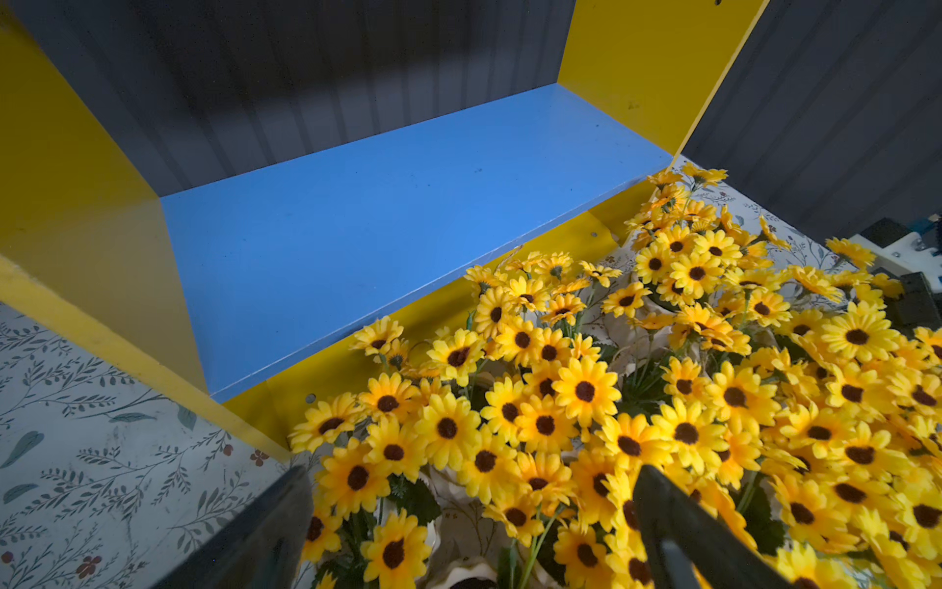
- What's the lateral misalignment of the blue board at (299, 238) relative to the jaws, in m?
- left: 0.142 m
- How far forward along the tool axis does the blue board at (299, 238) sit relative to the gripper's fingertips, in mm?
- ~202 mm
